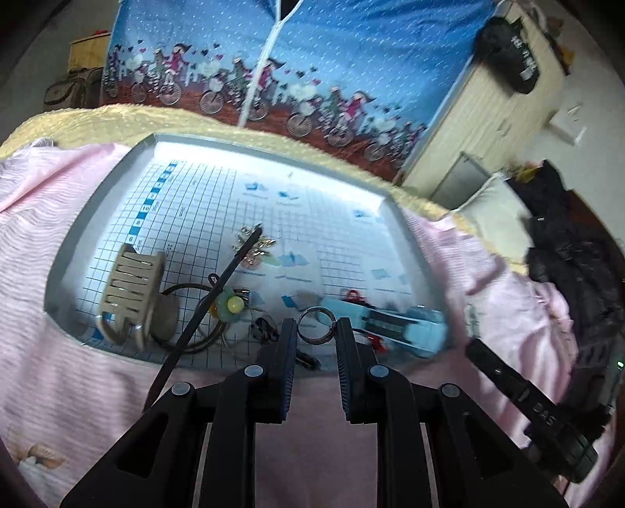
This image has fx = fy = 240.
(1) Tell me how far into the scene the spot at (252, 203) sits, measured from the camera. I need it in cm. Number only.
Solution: 24.8
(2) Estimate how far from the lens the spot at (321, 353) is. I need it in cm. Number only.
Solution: 17.6
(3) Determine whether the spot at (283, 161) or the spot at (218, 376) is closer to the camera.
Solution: spot at (218, 376)
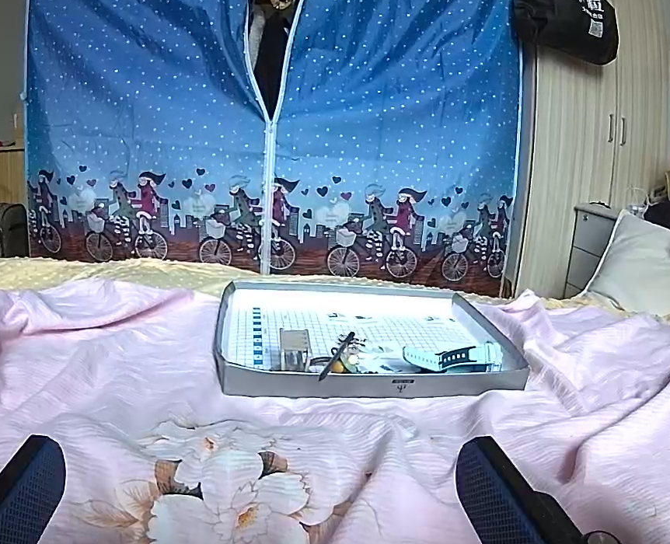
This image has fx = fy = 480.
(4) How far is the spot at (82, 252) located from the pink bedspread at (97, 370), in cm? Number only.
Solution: 105.3
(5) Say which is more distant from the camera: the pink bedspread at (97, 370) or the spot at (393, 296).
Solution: spot at (393, 296)
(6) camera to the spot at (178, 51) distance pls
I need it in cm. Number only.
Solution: 119.5
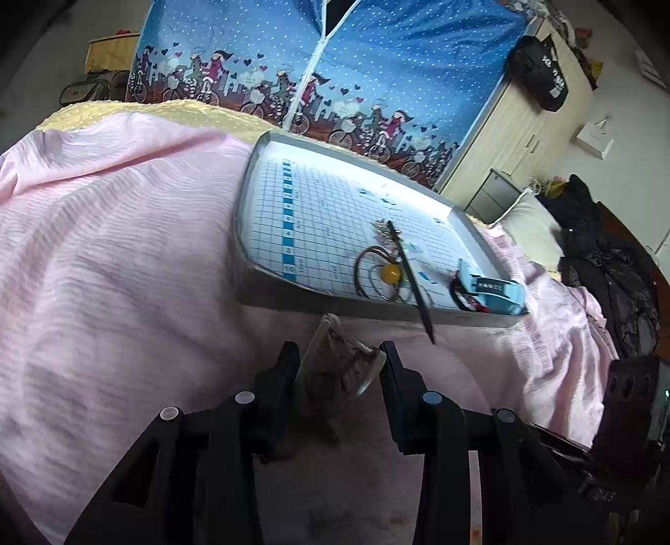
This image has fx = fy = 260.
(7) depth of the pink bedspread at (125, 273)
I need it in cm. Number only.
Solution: 10.1
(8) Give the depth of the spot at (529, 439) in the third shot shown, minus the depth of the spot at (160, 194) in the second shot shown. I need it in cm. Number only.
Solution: -122.4
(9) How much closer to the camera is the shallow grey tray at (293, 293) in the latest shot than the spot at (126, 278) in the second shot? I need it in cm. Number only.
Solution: 51.8
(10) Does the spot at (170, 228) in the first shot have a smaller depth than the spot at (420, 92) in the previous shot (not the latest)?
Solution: yes
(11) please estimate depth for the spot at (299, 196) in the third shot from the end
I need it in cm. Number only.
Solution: 29.2
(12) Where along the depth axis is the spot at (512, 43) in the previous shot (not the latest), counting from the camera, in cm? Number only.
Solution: 130.8
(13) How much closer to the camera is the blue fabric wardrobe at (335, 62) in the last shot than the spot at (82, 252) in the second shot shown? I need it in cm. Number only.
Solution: 62.3
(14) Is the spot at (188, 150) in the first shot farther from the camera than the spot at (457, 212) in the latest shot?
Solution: no
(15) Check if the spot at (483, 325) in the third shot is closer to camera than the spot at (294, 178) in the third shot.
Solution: yes
